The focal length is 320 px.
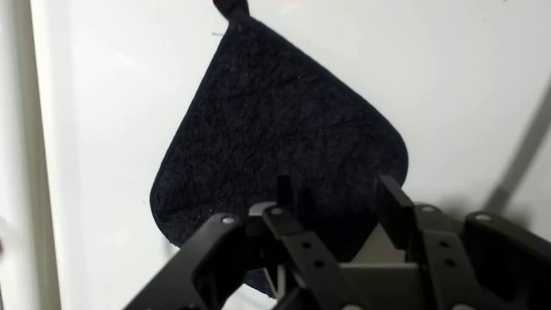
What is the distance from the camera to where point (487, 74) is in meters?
0.200

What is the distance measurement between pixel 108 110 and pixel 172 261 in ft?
0.500

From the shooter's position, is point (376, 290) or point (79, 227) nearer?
point (376, 290)

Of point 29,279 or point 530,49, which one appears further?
point 29,279

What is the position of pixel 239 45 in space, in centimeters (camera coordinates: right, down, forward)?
(-2.3, -6.7, 18.9)

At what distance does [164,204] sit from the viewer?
0.222 m

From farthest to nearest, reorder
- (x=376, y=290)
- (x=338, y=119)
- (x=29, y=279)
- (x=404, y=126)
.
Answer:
(x=29, y=279), (x=404, y=126), (x=338, y=119), (x=376, y=290)

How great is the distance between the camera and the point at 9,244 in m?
0.240

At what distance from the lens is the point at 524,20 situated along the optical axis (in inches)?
7.48

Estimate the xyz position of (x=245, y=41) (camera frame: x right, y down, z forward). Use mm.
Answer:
(-19, -69, 188)

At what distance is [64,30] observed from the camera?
0.639 feet

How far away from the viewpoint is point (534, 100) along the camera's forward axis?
0.205 meters

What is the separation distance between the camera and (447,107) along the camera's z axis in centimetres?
21.0

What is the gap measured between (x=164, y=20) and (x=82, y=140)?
0.100m

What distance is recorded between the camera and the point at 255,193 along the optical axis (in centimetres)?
20.2

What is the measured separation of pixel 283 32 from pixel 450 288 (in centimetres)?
16.4

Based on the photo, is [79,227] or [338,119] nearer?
[338,119]

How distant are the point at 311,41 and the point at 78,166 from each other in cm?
18.2

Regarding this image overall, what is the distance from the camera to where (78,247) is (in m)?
0.246

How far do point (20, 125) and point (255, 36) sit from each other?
16.8cm

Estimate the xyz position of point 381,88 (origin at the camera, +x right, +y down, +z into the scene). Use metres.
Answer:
(0.068, -0.045, 0.206)

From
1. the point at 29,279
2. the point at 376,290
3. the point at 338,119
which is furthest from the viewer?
the point at 29,279

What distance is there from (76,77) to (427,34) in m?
0.224
